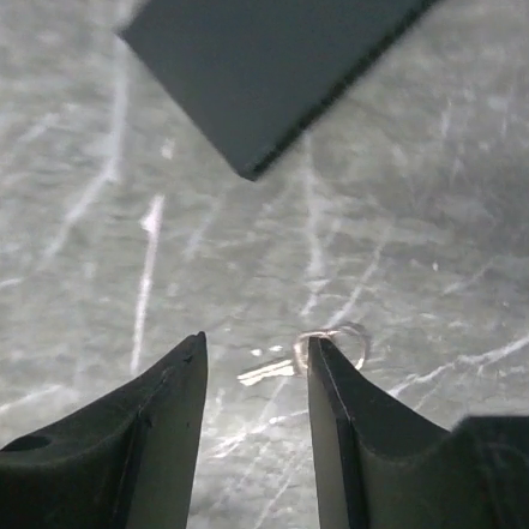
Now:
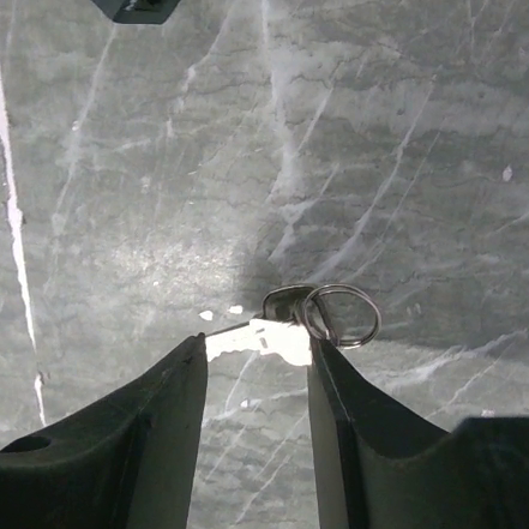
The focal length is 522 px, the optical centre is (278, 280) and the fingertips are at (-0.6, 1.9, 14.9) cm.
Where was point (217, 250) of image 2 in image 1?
[269, 308]
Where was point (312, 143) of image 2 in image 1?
[330, 247]
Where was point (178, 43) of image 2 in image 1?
[262, 192]
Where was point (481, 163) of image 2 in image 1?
[421, 260]
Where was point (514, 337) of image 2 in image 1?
[446, 368]
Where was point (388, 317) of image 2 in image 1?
[370, 354]
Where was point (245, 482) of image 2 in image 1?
[266, 490]
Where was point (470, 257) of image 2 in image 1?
[417, 315]
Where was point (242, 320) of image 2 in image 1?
[279, 355]
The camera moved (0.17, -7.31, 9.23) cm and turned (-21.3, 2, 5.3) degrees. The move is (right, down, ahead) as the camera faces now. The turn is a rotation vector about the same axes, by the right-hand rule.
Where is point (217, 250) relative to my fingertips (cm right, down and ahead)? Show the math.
Same point in image 1: (269, 308)
Lens distortion: small
Without the rotation = (269, 308) rotated by (21.3, -2, -5.3) degrees = (243, 110)
Parallax in y = 110 − 250 = -140 px
Pixels from centre = 110 − 280 = -170 px
Depth = (focal length × move down − pixels from centre × move ahead) ÷ parallax = (522 × (-7.31) − (-170) × 9.23) ÷ (-140) = (-3815.82 − (-1569.1)) ÷ (-140) = -2246.72 ÷ (-140) = 16.0 cm
Right of the camera = (x − centre x) × depth ÷ focal length = (217 − 278) × 16.0 ÷ 522 = -1.9 cm
Down from the camera = (y − centre y) × depth ÷ focal length = (250 − 280) × 16.0 ÷ 522 = -0.9 cm
Offset = (right, down, depth) − fingertips = (-1.9, -0.9, 16.0) − (-0.6, 1.9, 14.9) = (-1.3, -2.8, 1.1) cm
Between the fingers? no
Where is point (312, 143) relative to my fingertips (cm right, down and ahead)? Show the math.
Same point in image 1: (330, 247)
Lens distortion: small
Without the rotation = (330, 247) rotated by (21.3, -2, -5.3) degrees = (303, 34)
Parallax in y = 34 − 143 = -109 px
Pixels from centre = 34 − 280 = -246 px
Depth = (focal length × move down − pixels from centre × move ahead) ÷ parallax = (522 × (-7.31) − (-246) × 9.23) ÷ (-109) = (-3815.82 − (-2270.58)) ÷ (-109) = -1545.24 ÷ (-109) = 14.2 cm
Right of the camera = (x − centre x) × depth ÷ focal length = (312 − 278) × 14.2 ÷ 522 = 0.9 cm
Down from the camera = (y − centre y) × depth ÷ focal length = (143 − 280) × 14.2 ÷ 522 = -3.7 cm
Offset = (right, down, depth) − fingertips = (0.9, -3.7, 14.2) − (-0.6, 1.9, 14.9) = (1.5, -5.6, -0.7) cm
Between the fingers? no
